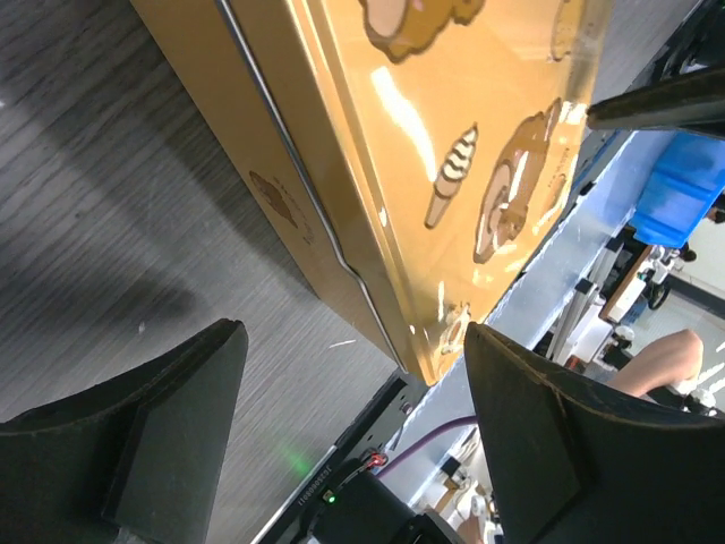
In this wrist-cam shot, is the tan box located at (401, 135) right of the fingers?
Yes
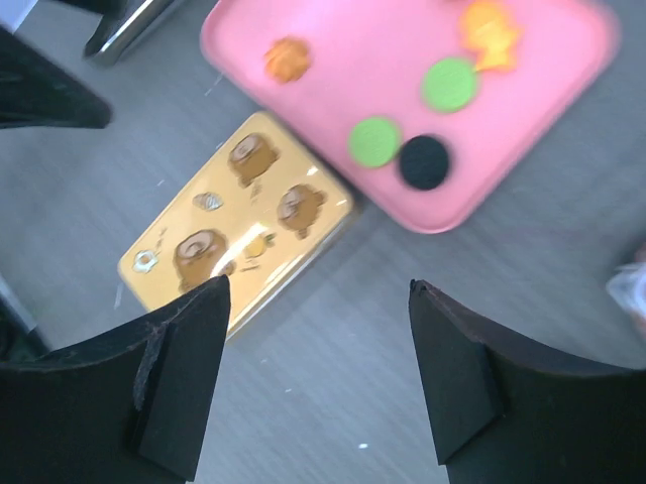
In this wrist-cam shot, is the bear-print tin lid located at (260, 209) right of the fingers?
No
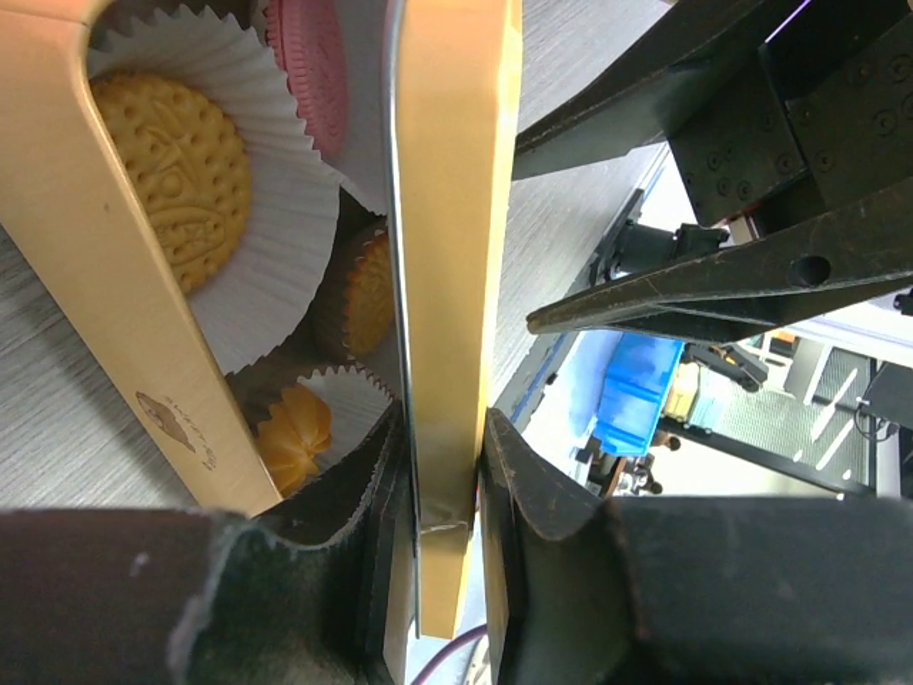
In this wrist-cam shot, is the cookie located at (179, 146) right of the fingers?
No
